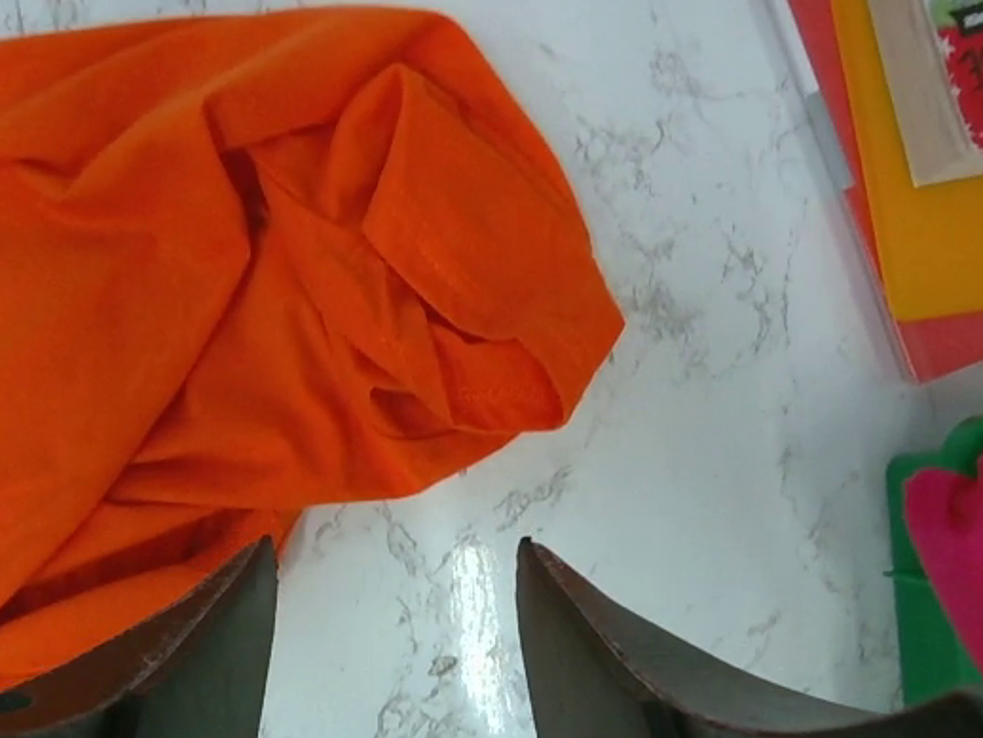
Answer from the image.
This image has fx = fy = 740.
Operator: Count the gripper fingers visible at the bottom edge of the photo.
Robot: There are two gripper fingers visible.
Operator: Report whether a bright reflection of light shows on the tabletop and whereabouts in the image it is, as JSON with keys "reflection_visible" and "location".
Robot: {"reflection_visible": true, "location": "bottom centre, between the gripper fingers"}
Operator: Which side of the fingers is the bunched cloth at 143,323 on, and how far over? [cm] Just the number. Use signs: + is right.
Robot: -10.0
Operator: How far ahead of your fingertips is the bunched cloth at 143,323, counting only the way the gripper faces? [cm] Just the number.
Robot: 14.9
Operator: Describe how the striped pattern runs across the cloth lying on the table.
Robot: The cloth has no striped pattern; it is plain orange.
